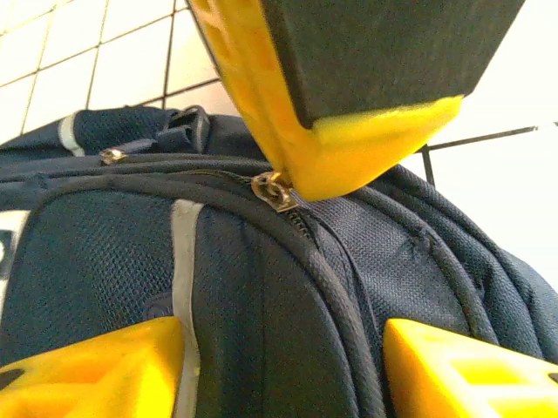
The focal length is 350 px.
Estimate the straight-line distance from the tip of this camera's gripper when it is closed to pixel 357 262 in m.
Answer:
0.030

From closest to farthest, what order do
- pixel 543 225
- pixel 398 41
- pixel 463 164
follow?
pixel 398 41 → pixel 543 225 → pixel 463 164

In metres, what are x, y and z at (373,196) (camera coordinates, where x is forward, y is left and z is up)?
(0.112, -0.031, 0.005)

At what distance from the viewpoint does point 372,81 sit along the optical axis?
54 millimetres

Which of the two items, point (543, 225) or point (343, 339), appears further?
point (543, 225)

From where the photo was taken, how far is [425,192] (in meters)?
0.115

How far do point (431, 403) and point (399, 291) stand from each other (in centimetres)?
3.4

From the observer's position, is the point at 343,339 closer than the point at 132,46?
Yes

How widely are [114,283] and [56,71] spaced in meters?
0.399

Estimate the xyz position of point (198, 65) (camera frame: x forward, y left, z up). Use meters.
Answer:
(0.301, 0.069, 0.127)

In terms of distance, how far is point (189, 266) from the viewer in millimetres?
95

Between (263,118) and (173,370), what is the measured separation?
6.6 cm

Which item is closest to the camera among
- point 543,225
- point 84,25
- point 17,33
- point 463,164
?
point 543,225

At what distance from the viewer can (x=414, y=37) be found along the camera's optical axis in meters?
0.051

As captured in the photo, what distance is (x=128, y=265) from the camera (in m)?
0.103

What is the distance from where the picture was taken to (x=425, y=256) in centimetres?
10.4

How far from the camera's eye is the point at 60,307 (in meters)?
0.114

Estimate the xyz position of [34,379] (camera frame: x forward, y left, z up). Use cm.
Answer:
(6.1, 4.3, -3.0)

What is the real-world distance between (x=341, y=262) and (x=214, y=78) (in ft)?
0.790

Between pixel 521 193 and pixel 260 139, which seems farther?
pixel 521 193

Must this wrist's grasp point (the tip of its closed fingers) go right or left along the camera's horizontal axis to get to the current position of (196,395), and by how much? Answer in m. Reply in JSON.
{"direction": "left", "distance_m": 0.022}

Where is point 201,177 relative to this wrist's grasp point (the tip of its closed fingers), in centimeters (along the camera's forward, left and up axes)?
(1.5, 2.5, 4.5)

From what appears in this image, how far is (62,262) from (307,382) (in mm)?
92

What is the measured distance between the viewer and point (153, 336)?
7.8cm

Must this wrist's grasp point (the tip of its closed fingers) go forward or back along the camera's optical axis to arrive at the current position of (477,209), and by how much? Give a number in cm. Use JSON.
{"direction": "forward", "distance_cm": 8.8}

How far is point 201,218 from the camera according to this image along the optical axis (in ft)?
0.320

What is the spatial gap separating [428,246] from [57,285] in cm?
12.2
